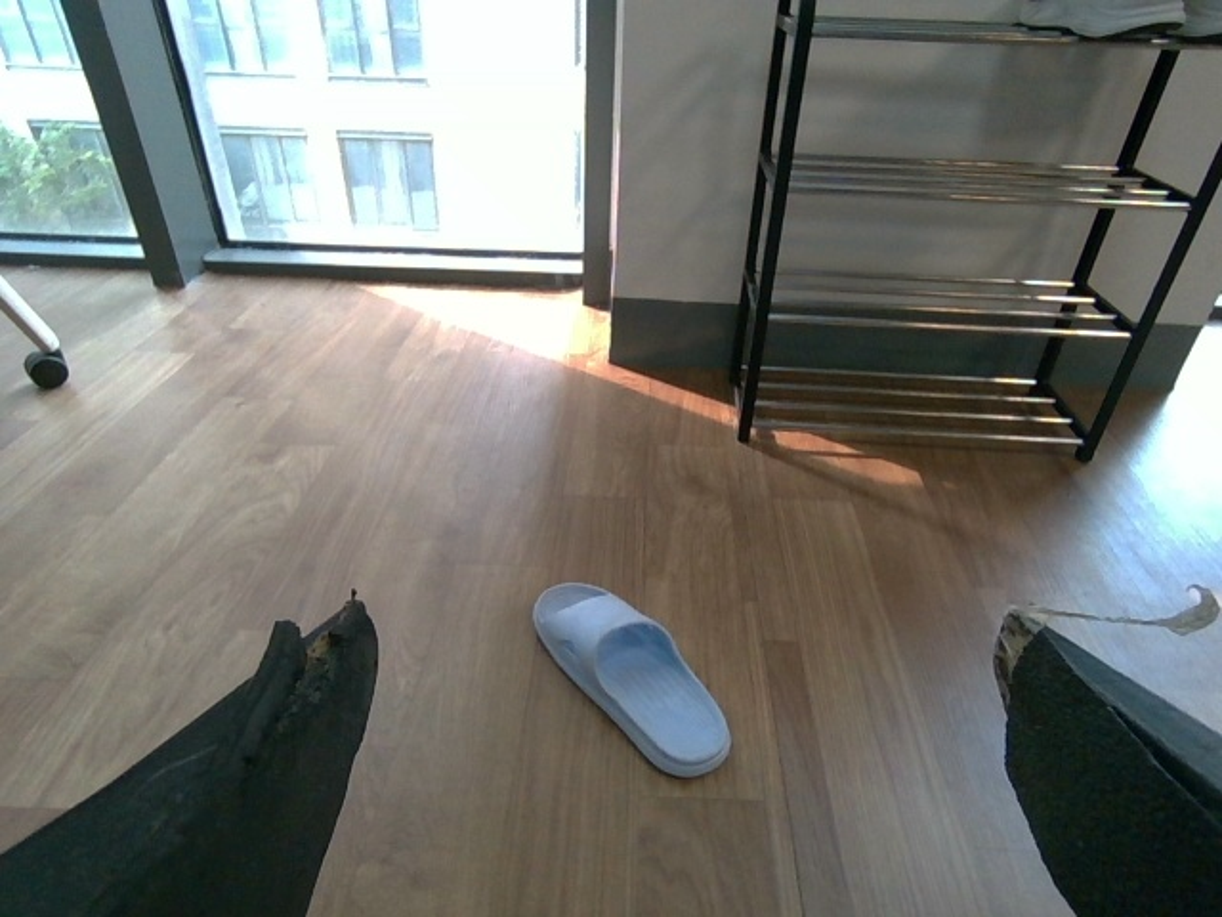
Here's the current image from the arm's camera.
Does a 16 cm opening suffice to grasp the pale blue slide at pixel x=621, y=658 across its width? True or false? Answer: true
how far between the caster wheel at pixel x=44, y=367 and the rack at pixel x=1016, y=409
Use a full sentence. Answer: A straight line from the caster wheel at pixel x=44, y=367 to the rack at pixel x=1016, y=409 would be 154.4 cm long.
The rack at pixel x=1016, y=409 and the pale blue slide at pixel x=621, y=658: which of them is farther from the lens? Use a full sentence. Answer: Of the rack at pixel x=1016, y=409 and the pale blue slide at pixel x=621, y=658, the one farther from the camera is the rack.
